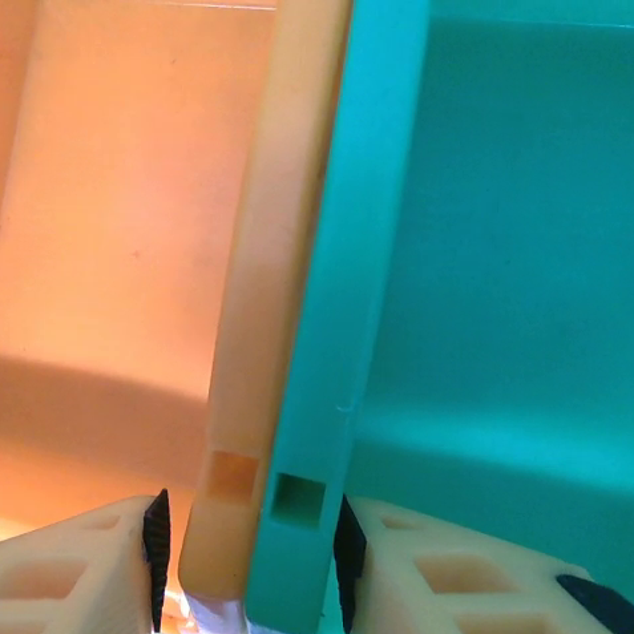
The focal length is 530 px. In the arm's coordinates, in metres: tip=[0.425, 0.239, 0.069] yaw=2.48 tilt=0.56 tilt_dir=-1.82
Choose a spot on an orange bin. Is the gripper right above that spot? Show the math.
Orange bin: at (32, 172)
Spot straight below the gripper: (251, 522)
Offset right in the picture ≈ -0.081 m
Offset up in the picture ≈ 0.088 m
Picture right, in the arm's axes = (cos(yaw), sin(yaw)) = (cos(2.48), sin(2.48)) = (-0.789, 0.614)
Picture up, in the arm's axes = (-sin(yaw), cos(yaw)) = (-0.614, -0.789)
Move = offset right · picture right + offset up · picture up = -0.081 · (-0.789, 0.614) + 0.088 · (-0.614, -0.789) = (0.010, -0.119) m
Target = tip + move = (0.425, 0.239) + (0.010, -0.119) = (0.435, 0.120) m
Distance to move = √(0.010² + (-0.119)²) = 0.119 m
Lined up (within 0.02 m)? 0.119 ≥ 0.02, so no
